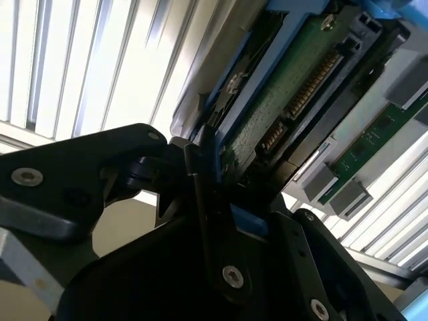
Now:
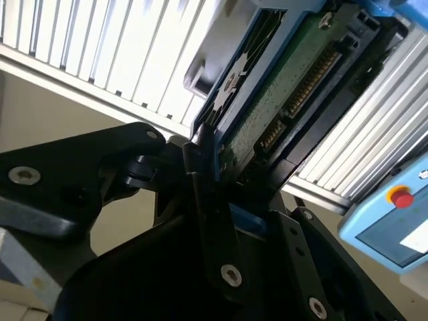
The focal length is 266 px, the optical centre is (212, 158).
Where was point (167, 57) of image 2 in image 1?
[143, 93]
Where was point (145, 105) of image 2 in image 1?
hidden
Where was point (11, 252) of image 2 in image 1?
on the gripper
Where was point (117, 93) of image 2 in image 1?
hidden
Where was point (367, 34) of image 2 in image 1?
moved
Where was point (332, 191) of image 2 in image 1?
[384, 261]
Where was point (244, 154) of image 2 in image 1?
moved
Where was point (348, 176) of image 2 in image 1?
[409, 244]
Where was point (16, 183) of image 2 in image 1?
on the gripper
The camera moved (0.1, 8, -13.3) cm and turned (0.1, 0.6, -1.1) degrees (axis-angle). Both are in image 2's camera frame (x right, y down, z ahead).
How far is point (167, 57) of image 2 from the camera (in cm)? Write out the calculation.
Match in image 1: (143, 93)
Lens distortion: small
Corrected for the turn = (143, 93) rotated by (-0.1, -0.6, 1.1) degrees = (141, 92)
Disparity in y = 92 - 57 = 35 px
Pixels from centre = 92 - 158 = -66 px
Depth = (focal length * move down - pixels from centre * move ahead) / disparity = (266 * 8 - (-66) * (-13.3)) / 35 = (2128 - 877.8) / 35 = 1250.2 / 35 = 35.7 cm
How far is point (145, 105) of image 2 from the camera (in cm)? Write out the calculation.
Match in image 1: hidden, so can't triangulate
Depth by eye: about 39.8 cm
